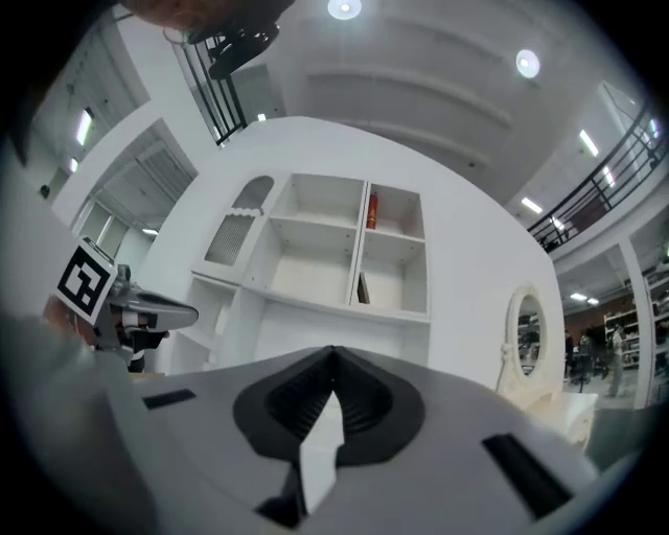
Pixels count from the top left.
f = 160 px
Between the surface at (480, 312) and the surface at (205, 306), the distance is 1467 mm.
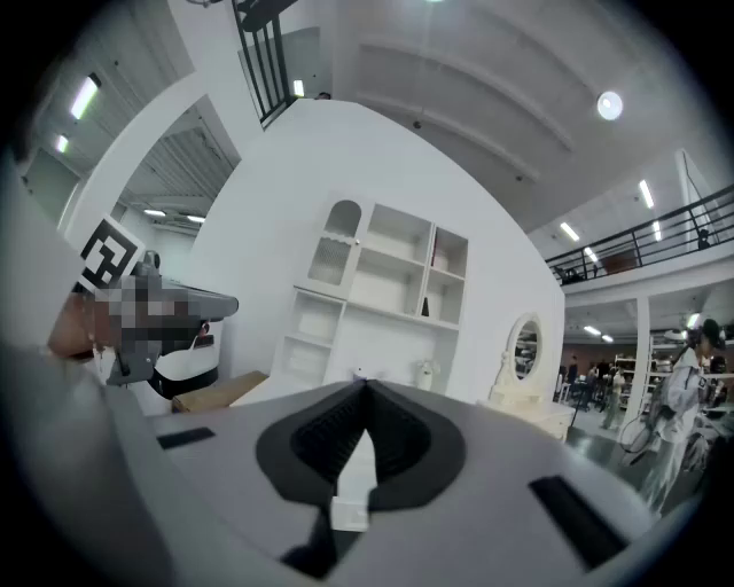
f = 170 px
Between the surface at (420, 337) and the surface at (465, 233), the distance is 975 mm.
